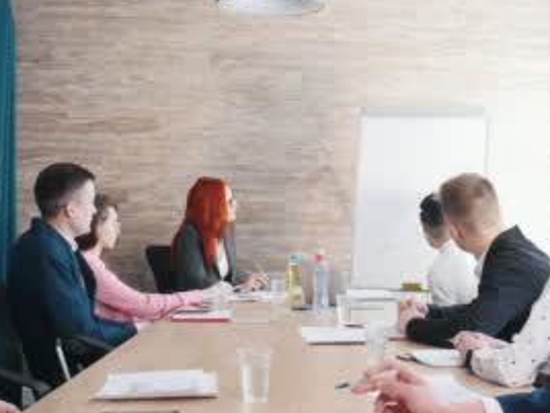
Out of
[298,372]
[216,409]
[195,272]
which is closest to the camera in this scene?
[216,409]

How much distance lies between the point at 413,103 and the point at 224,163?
136 centimetres

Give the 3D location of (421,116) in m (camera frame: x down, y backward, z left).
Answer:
(-0.61, -5.79, -0.99)

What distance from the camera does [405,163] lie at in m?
5.76

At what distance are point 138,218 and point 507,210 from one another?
255 centimetres

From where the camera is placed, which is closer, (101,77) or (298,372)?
(298,372)

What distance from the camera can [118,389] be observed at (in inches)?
72.7

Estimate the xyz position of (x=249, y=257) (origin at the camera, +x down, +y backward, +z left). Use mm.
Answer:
(357, -5942, 174)

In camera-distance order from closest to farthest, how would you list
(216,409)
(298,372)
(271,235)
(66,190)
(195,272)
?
(216,409)
(298,372)
(66,190)
(195,272)
(271,235)

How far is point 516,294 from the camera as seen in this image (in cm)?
255

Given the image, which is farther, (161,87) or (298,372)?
(161,87)

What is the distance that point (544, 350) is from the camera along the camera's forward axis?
199 centimetres

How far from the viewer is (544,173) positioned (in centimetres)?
587

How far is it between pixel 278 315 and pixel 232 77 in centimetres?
281

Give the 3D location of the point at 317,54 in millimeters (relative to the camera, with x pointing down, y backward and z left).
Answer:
(-1038, -5947, -294)

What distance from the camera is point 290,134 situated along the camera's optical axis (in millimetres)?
5964

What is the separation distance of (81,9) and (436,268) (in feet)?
10.8

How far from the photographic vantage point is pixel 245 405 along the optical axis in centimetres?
172

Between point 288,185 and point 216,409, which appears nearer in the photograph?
point 216,409

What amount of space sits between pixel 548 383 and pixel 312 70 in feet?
13.3

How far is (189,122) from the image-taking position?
19.6 ft

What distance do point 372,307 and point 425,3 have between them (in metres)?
2.85

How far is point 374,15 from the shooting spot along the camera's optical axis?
5.93 meters
